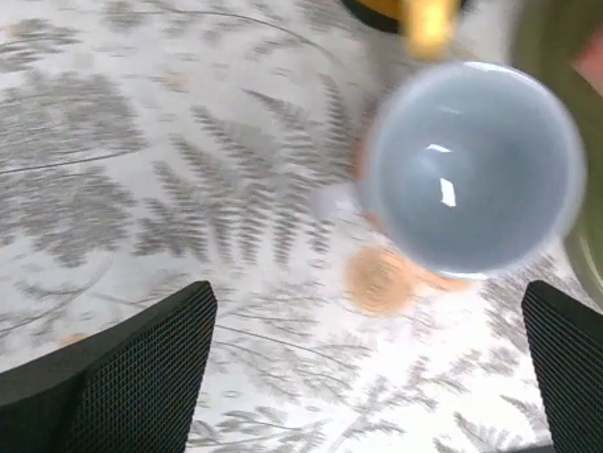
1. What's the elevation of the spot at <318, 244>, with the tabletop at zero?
0.0 cm.
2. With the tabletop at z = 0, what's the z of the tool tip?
17.6 cm.
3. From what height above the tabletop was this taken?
32.4 cm.
